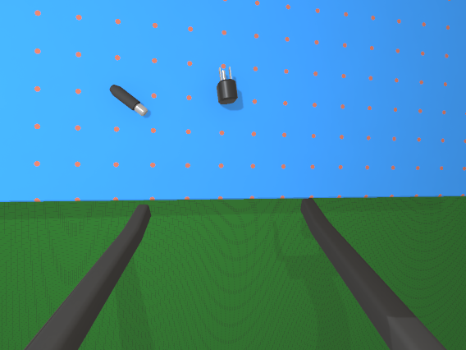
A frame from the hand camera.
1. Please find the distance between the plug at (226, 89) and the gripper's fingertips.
Roughly 17.7 centimetres
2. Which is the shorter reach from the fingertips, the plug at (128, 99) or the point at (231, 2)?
The plug at (128, 99)
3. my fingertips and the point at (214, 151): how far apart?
Roughly 17.9 centimetres
